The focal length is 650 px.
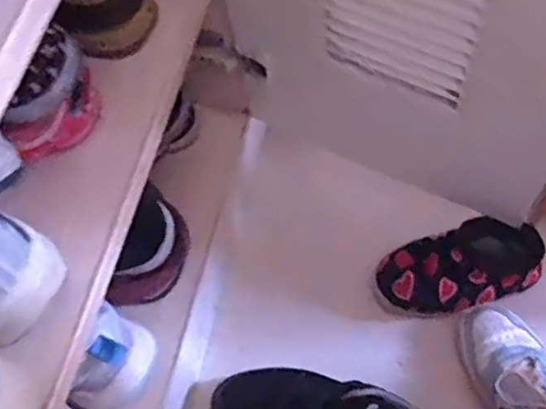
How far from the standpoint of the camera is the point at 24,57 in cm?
38.3

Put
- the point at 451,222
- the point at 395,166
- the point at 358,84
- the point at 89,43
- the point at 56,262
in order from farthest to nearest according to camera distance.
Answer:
the point at 451,222 > the point at 395,166 > the point at 358,84 > the point at 89,43 > the point at 56,262

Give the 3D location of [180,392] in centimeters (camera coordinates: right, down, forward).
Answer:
(-10.5, 21.7, 75.8)

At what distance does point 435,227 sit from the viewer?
0.872m

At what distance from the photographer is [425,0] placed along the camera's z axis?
21.46 inches

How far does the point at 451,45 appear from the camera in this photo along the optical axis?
56.9 cm

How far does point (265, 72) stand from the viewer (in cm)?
73.8

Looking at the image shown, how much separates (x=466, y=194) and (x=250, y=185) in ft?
0.957

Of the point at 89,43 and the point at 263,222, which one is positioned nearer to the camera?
the point at 89,43

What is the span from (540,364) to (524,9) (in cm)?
39.0

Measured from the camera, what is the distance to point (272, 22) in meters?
0.665

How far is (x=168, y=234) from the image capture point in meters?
0.654

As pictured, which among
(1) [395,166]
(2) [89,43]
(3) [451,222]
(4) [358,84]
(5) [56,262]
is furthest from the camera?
(3) [451,222]

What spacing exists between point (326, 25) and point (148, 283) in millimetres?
313

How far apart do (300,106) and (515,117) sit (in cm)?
25.5

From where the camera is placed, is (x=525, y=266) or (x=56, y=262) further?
(x=525, y=266)

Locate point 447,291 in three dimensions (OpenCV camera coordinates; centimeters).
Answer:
(20.4, 10.2, 73.8)

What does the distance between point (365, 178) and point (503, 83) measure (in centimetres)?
33.1

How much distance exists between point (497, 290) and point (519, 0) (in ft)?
1.248

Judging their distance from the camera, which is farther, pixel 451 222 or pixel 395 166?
pixel 451 222

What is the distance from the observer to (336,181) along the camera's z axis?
2.901ft

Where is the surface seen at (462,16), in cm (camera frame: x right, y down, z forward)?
(15.8, -15.6, 53.6)

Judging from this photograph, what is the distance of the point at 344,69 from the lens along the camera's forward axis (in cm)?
66.3
